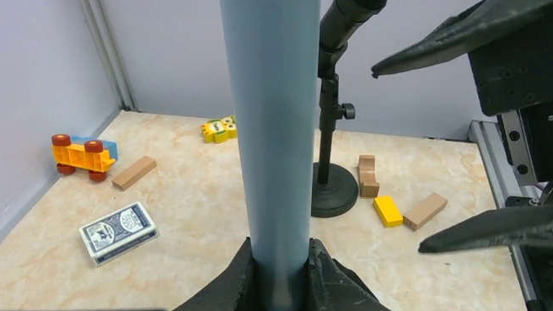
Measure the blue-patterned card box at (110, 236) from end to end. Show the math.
Physical size ≈ 8.9 cm
Endpoints: (87, 248), (149, 217)
Apparent size = √((149 − 87)² + (248 − 217)²) = 69 px
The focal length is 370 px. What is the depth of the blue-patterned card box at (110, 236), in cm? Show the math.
Distance from the camera = focal length × physical size ÷ apparent size = 370 × 8.9 ÷ 69 = 47.7 cm
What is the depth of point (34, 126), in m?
0.581
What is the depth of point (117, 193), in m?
0.584
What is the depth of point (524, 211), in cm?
18.0
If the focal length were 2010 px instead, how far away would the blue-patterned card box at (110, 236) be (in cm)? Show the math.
Distance from the camera = focal length × physical size ÷ apparent size = 2010 × 8.9 ÷ 69 = 259.3 cm
